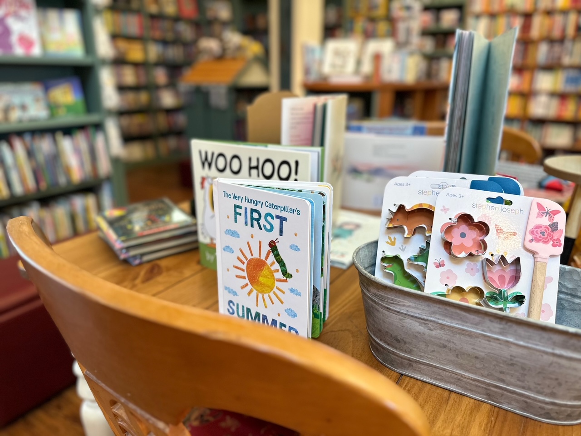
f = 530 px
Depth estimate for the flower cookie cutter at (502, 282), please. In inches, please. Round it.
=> 26
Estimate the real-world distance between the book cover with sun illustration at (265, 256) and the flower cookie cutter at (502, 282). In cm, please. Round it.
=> 31
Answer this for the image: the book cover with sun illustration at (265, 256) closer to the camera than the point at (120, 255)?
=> yes
